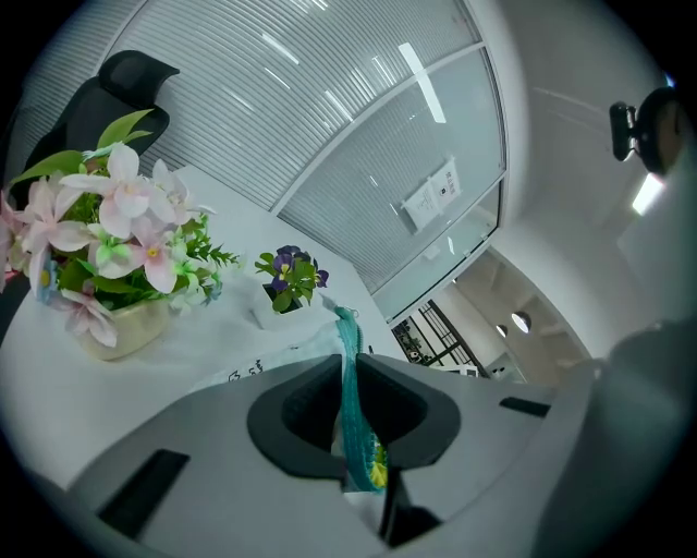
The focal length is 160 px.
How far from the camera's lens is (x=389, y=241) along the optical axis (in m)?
1.12

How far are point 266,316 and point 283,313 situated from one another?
1.43 inches

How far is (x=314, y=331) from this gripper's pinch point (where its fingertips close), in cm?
29.5

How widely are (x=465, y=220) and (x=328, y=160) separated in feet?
5.11

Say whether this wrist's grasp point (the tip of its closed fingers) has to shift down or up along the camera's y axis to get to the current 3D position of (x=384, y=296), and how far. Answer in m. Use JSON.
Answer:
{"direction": "down", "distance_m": 0.193}

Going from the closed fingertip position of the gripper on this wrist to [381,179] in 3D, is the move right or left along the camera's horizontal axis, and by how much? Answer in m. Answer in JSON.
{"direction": "right", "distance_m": 0.175}

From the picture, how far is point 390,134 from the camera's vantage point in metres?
0.63

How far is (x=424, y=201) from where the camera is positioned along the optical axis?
0.96 m

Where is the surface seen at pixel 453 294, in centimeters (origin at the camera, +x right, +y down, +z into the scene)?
(330.4, 58.3, 456.5)

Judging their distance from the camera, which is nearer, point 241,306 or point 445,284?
point 241,306

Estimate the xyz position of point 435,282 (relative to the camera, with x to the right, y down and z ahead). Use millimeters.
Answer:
(1174, 91, 2038)

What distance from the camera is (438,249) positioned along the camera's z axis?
1.62 metres

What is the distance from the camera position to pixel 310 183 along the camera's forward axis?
2.248ft

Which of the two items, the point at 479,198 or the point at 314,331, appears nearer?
the point at 314,331

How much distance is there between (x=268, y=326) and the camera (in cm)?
27.9

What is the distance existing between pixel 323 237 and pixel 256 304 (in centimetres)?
68.9

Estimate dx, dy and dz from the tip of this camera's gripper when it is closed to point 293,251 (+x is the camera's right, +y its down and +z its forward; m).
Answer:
(-0.095, -0.094, 0.151)

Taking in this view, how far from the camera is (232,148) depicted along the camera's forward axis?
45.5 cm

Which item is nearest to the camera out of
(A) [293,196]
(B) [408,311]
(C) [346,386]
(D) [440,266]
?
(C) [346,386]

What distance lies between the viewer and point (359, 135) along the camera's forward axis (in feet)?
1.97

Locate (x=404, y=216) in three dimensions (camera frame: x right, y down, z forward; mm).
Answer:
(377, -391, 1010)

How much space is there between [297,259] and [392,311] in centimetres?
209.0

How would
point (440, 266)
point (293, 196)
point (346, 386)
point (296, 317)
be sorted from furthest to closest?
point (440, 266) > point (293, 196) > point (296, 317) > point (346, 386)

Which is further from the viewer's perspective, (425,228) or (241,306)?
(425,228)

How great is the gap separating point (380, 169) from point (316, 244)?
0.51 metres

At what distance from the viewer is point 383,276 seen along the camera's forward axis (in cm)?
139.2

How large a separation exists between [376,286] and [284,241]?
1014 millimetres
